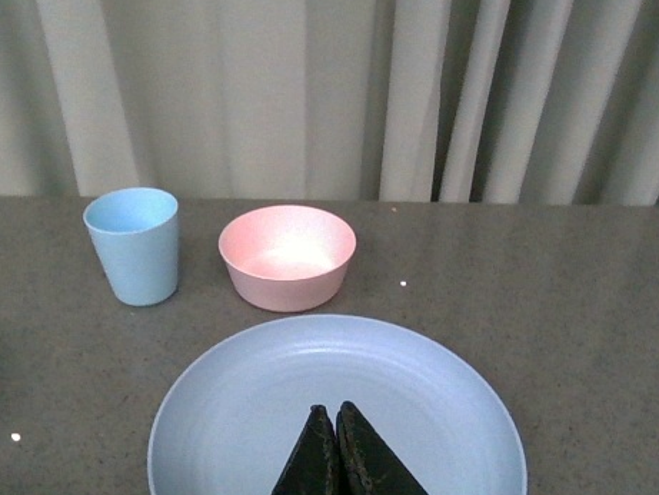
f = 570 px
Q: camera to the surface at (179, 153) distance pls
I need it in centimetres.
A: 64.5 centimetres
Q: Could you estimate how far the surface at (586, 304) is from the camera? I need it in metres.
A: 0.510 metres
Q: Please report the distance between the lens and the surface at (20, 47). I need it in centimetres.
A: 58.1 centimetres
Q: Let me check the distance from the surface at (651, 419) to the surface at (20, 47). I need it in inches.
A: 25.9 inches
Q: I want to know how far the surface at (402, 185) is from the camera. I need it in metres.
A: 0.645 metres
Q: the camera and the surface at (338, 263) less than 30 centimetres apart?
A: nope
